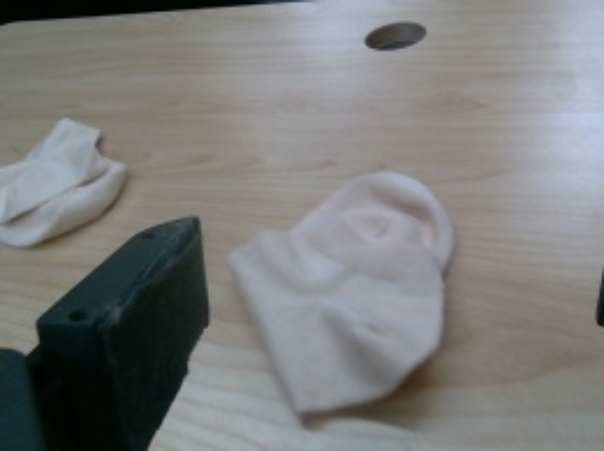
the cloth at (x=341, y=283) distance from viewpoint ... 210 mm
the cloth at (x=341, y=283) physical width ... 90 mm
